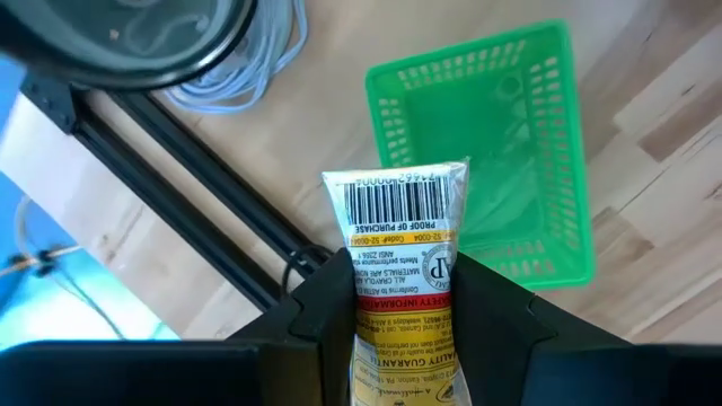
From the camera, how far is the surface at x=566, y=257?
0.234 m

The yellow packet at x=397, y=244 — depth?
0.087 m

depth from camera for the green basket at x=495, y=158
0.266 m

